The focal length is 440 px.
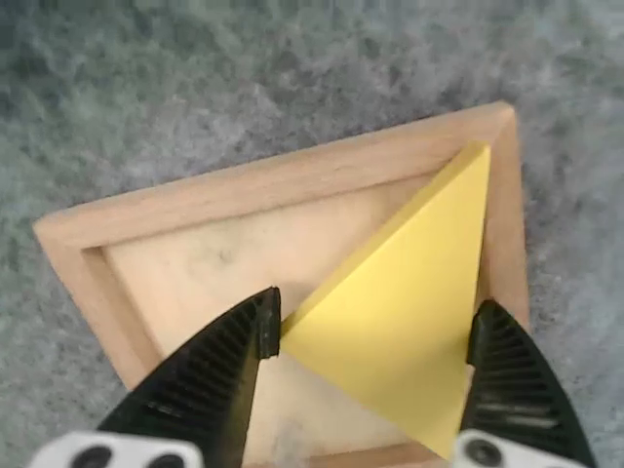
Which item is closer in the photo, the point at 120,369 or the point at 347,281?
the point at 347,281

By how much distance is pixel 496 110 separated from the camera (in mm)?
102

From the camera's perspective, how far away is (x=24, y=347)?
5.77 inches

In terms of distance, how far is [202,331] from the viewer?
0.336 feet

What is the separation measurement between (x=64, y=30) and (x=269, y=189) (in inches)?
2.35

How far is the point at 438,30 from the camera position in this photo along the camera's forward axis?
102 mm

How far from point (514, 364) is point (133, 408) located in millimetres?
77

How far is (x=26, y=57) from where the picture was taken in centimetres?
10.6

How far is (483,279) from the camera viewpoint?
12.3cm

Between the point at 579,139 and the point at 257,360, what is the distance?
0.10 m

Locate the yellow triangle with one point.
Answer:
(400, 284)

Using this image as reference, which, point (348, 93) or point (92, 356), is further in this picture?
point (92, 356)

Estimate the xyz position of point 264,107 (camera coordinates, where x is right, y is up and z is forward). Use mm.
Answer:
(-10, 30, 110)

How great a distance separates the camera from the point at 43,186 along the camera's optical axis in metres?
0.12

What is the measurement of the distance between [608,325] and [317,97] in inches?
4.58

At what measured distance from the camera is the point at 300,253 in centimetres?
12.6

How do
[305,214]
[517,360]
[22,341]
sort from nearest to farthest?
[517,360] < [305,214] < [22,341]

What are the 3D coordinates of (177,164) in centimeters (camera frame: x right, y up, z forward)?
(-3.4, 1.7, 11.8)
